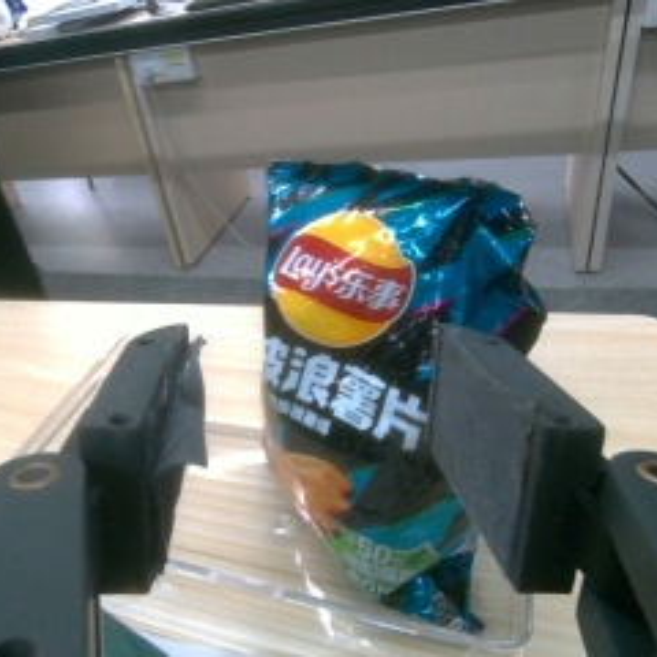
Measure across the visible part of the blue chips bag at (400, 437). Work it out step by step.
True span ≈ 19.7 cm
Edge pixels: (396, 607), (408, 175)
Apparent span = √((408 - 396)² + (607 - 175)²) = 432 px
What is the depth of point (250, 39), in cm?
143.9
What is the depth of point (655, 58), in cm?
121.5
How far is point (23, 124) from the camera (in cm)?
179.9
